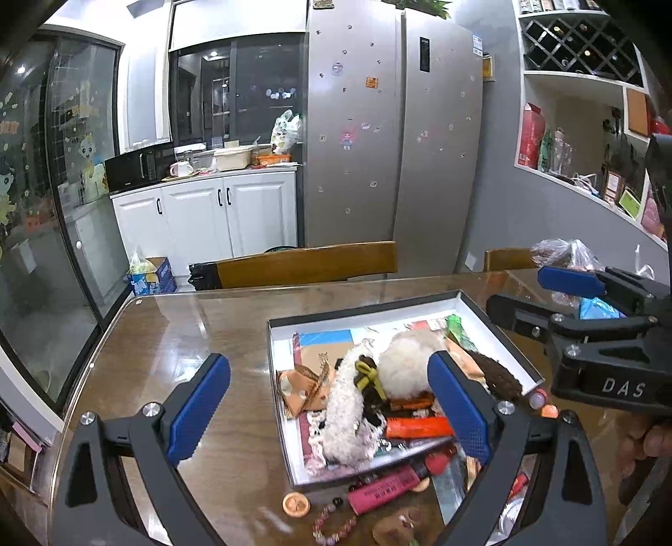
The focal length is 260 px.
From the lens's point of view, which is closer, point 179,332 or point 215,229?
point 179,332

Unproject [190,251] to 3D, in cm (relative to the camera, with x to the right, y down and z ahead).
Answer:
(-94.6, -20.6, 157.4)

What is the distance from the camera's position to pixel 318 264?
1.845 feet

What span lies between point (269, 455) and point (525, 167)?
1.352 meters

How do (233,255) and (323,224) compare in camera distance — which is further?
(233,255)

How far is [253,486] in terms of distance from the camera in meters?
0.182

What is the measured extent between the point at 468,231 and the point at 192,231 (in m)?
1.718

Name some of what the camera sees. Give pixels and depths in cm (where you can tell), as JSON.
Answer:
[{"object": "round orange button", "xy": [296, 504]}, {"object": "brown knitted band", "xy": [500, 378]}, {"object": "pink lighter", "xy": [387, 489], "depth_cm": 16.8}, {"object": "orange lighter", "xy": [418, 426], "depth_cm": 21.0}, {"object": "bead bracelet", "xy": [334, 525]}, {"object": "white fluffy scrunchie", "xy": [345, 416], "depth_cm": 19.6}]

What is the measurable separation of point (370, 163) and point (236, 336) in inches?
39.46

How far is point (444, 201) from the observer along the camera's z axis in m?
1.213

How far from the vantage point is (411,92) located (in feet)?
2.943

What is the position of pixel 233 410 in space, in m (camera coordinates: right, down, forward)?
(-0.109, 0.147, 0.255)

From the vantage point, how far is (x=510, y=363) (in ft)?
0.924

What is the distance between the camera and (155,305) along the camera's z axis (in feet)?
1.322

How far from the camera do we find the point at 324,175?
1090 millimetres

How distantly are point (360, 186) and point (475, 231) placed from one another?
2.355 ft

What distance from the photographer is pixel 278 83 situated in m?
1.454

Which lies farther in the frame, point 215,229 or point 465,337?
point 215,229
